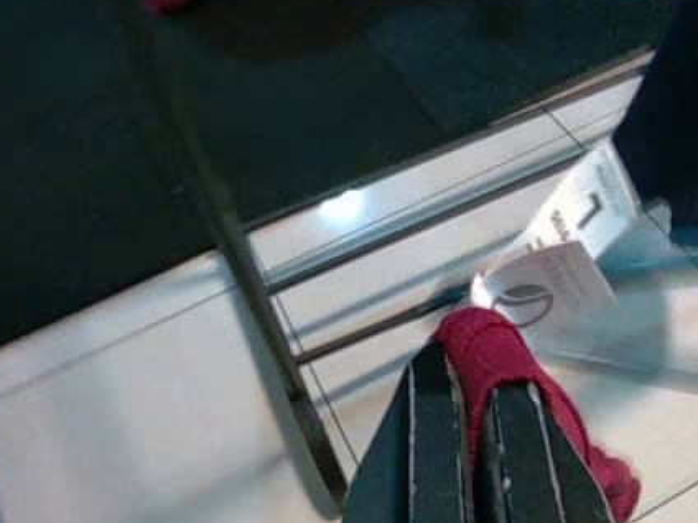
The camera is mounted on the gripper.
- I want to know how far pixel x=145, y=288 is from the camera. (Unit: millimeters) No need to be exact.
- The camera depth at pixel x=145, y=288 is 1026 millimetres.
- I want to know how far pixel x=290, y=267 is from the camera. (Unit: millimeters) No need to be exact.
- Looking through the camera, pixel x=290, y=267 is about 997 millimetres away.
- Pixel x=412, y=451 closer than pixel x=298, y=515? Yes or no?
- Yes.
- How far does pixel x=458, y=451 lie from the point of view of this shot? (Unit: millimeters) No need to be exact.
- Along the camera's viewing axis, pixel x=458, y=451 is 77 millimetres out.
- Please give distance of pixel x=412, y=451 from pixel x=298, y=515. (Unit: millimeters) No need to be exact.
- Pixel x=412, y=451 and pixel x=298, y=515 are 768 millimetres apart.
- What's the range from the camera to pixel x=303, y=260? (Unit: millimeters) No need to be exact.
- The estimated depth of pixel x=303, y=260 from the camera is 999 millimetres.
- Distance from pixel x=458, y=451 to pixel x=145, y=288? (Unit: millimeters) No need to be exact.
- The segment joining pixel x=145, y=288 and pixel x=458, y=451 has a length of 999 millimetres.
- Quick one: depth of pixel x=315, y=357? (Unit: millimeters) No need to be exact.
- Seen from the camera, pixel x=315, y=357 lies at a depth of 890 millimetres.
